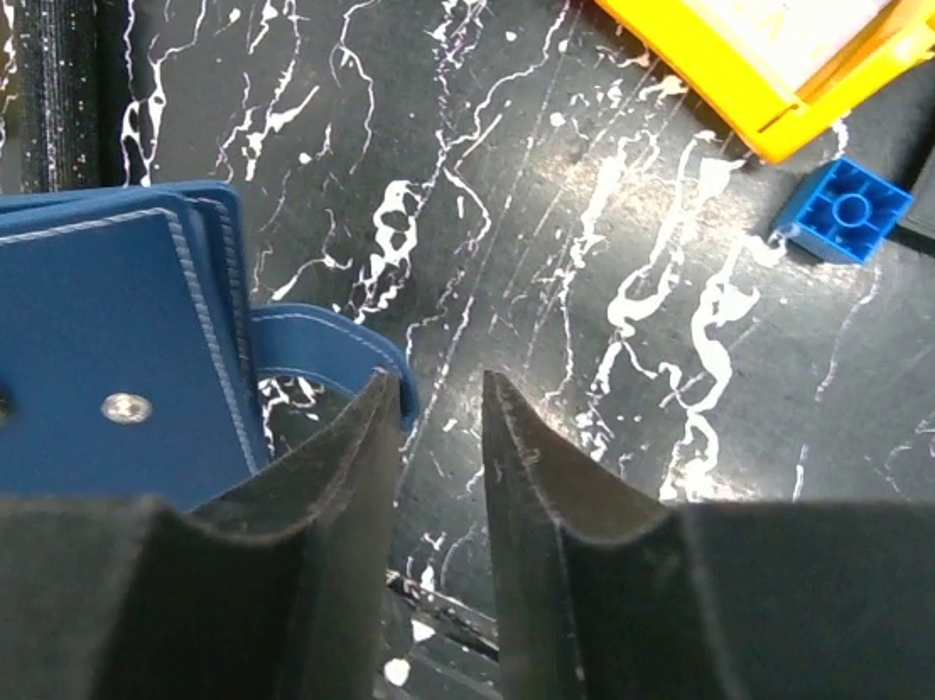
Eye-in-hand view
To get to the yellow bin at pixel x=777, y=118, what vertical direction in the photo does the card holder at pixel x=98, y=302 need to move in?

up

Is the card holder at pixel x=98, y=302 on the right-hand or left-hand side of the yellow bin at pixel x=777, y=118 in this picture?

left

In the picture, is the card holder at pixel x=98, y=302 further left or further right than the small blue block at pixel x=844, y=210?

left

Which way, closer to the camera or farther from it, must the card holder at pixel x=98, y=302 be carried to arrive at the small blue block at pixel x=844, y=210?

farther

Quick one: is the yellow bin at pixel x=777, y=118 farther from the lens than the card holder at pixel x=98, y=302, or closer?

farther

